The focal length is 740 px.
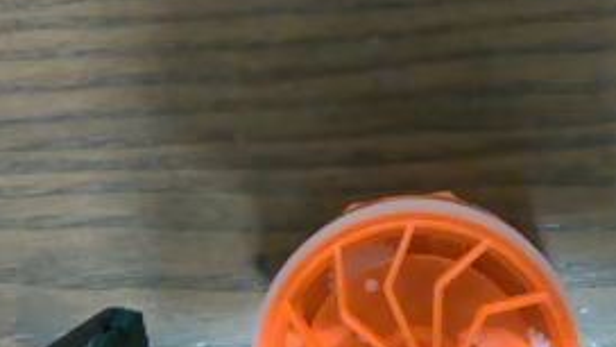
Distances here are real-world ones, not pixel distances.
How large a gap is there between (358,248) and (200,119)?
0.044 metres

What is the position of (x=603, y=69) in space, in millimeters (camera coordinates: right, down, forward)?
(55, -19, 130)

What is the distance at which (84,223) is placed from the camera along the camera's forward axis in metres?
0.147

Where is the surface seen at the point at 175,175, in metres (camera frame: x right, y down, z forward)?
(-0.025, 0.000, 0.144)

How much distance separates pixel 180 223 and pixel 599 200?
0.258 feet

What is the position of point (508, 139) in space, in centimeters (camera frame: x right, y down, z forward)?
(3.7, -0.6, 13.4)

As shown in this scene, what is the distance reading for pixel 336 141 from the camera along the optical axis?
0.453 feet

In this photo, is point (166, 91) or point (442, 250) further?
point (166, 91)

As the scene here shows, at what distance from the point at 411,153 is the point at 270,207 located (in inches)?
1.11

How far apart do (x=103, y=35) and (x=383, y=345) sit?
3.10 inches

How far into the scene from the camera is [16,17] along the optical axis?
14.5 cm

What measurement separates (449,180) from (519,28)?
0.031 metres

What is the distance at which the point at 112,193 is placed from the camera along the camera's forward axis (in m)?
0.146

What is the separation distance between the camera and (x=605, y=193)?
0.434 ft

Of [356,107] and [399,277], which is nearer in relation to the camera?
[399,277]

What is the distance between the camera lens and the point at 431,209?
0.113 m

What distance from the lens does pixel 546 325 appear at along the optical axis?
111 mm

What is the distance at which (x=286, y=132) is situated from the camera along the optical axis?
13.9 cm

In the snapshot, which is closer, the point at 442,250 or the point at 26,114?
the point at 442,250

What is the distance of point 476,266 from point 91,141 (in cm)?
7.7

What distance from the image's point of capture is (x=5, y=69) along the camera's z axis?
146 mm
